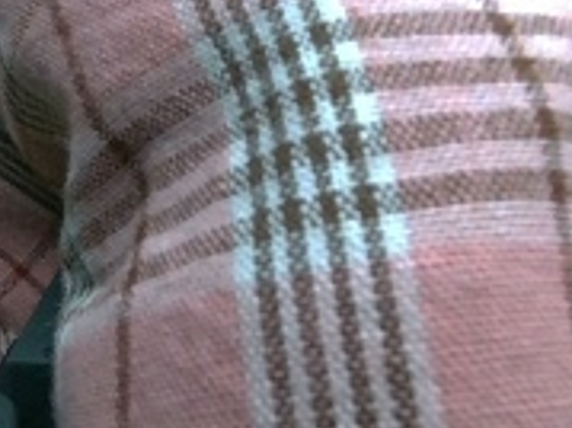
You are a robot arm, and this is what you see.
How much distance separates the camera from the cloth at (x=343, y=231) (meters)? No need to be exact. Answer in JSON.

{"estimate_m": 0.05}

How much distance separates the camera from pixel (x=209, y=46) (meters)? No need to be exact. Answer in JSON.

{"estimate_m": 0.06}

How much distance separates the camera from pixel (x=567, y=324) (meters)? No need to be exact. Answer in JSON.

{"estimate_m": 0.05}

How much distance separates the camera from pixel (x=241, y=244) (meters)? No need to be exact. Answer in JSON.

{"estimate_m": 0.05}

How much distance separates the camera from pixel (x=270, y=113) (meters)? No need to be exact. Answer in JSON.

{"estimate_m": 0.05}

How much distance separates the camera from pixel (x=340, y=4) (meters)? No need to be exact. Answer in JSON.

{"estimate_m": 0.05}

